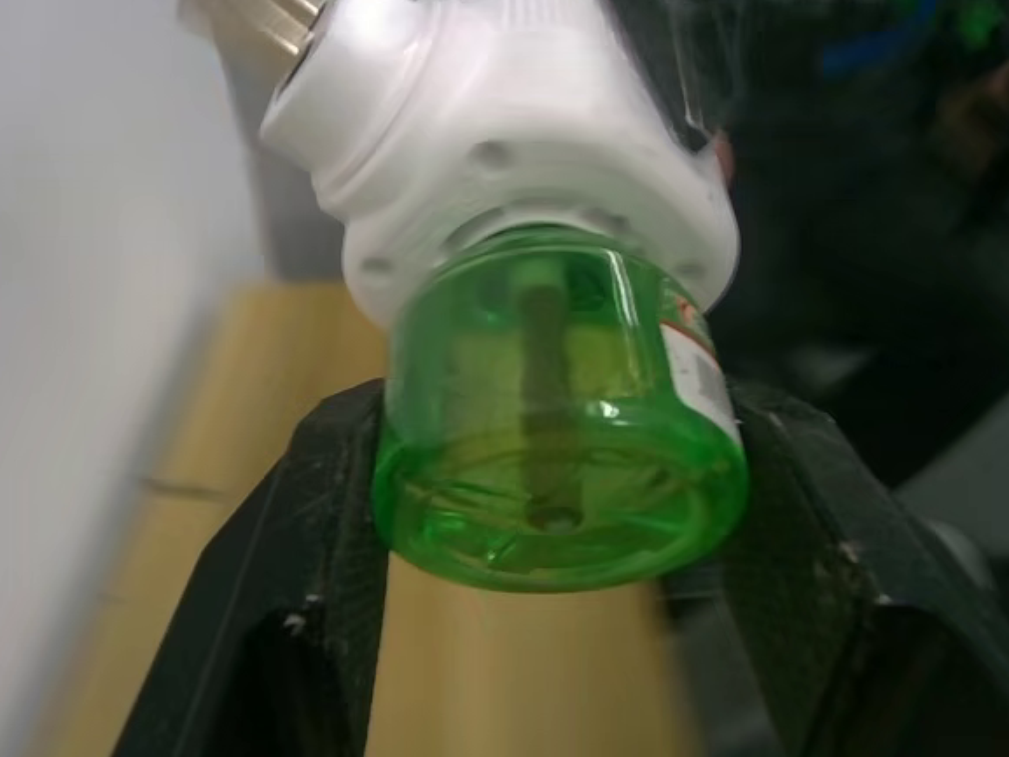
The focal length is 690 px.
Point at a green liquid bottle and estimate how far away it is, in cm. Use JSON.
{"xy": [560, 451], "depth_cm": 6.9}
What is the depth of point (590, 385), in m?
0.07
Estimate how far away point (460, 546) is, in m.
0.08
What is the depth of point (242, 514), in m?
0.07
